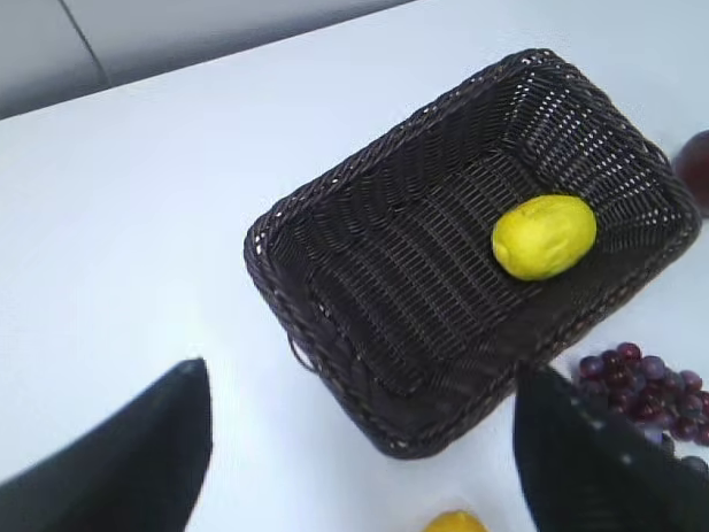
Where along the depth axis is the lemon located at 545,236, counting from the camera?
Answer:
463 mm or so.
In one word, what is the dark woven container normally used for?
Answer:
storage
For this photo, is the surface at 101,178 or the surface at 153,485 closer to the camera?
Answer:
The nearer one is the surface at 153,485.
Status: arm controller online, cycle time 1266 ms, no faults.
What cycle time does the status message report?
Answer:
1266 ms
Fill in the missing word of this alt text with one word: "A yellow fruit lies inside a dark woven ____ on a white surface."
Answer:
basket
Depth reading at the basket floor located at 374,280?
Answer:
492 mm.
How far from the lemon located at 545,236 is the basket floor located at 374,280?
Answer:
It comes to 146 mm.
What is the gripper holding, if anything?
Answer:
nothing
